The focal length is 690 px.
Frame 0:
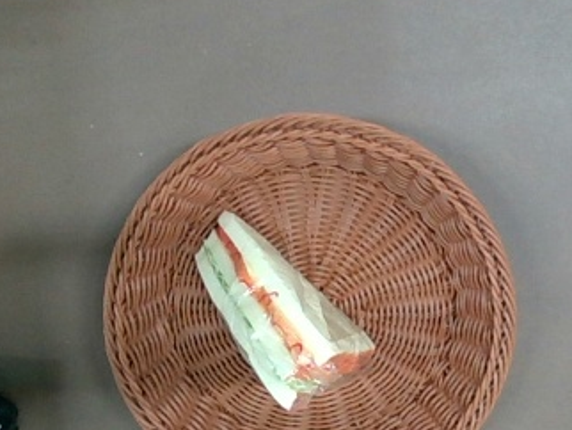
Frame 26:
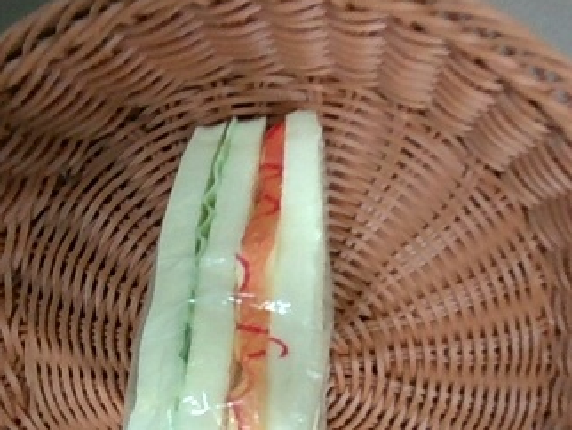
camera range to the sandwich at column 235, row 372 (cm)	18.1
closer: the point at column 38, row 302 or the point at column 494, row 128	point at column 494, row 128
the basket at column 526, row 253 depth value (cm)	25.5
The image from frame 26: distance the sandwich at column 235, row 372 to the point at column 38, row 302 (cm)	13.0
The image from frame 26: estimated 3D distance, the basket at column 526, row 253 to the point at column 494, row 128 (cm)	5.4
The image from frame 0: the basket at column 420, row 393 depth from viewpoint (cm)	52.5
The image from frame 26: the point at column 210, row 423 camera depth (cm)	17.3
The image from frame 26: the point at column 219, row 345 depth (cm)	18.5
